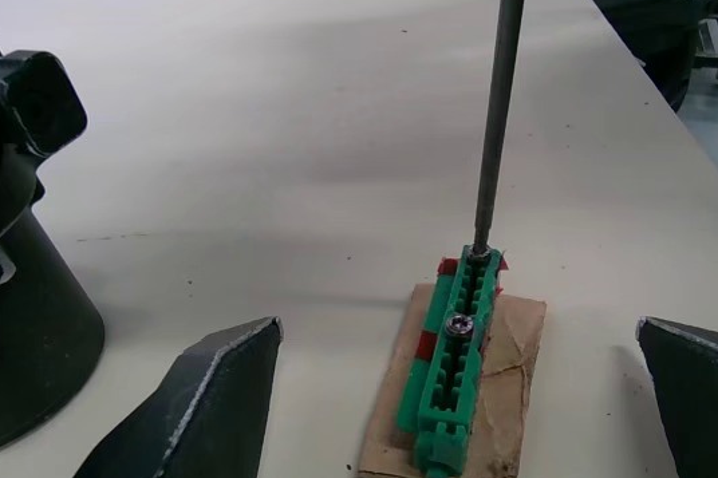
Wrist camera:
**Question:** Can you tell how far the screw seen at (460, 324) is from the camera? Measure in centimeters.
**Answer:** I'd estimate 9.3 centimeters.

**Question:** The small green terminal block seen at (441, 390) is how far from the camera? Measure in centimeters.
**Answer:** It's 8.8 centimeters away.

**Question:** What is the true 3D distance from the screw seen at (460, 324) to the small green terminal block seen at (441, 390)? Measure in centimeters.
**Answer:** roughly 1.3 centimeters

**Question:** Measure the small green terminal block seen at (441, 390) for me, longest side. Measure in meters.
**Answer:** That's around 0.044 meters.

